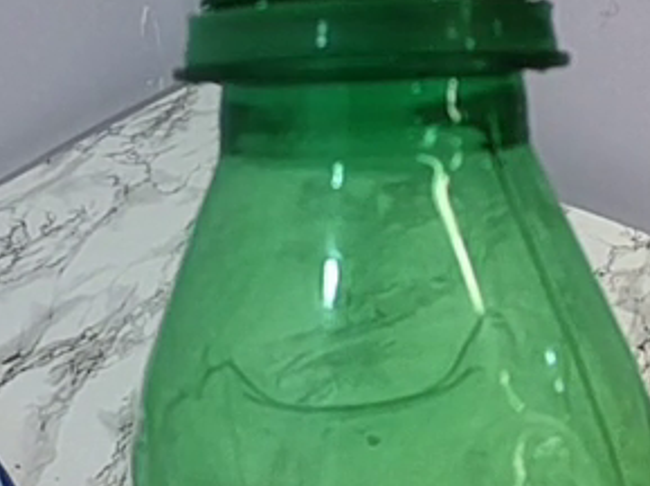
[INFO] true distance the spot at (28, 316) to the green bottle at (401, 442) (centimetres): 53.3
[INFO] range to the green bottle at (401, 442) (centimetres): 5.0
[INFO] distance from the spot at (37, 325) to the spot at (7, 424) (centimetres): 9.3
